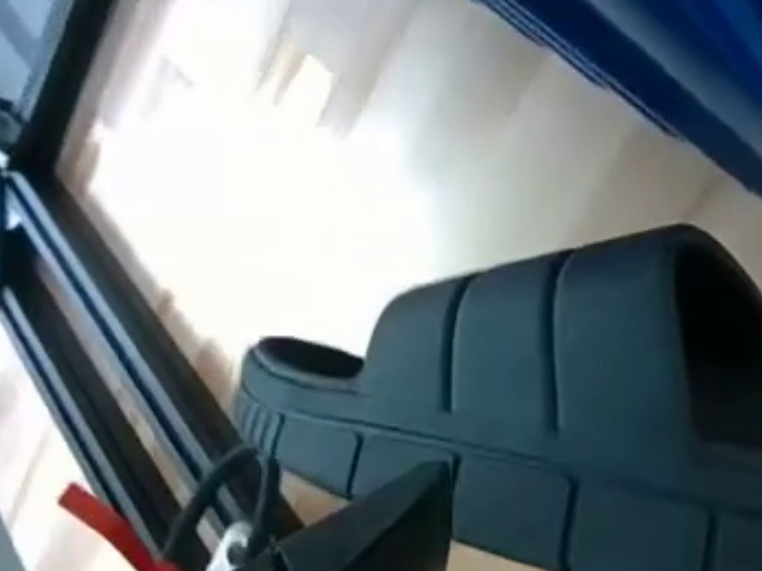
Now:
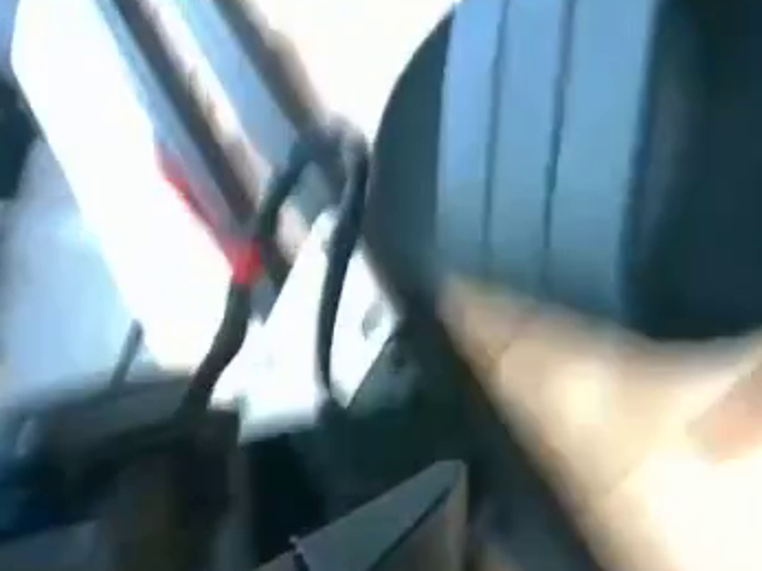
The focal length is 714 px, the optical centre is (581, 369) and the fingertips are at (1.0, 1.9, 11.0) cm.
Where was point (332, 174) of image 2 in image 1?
[242, 494]
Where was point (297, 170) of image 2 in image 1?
[212, 489]
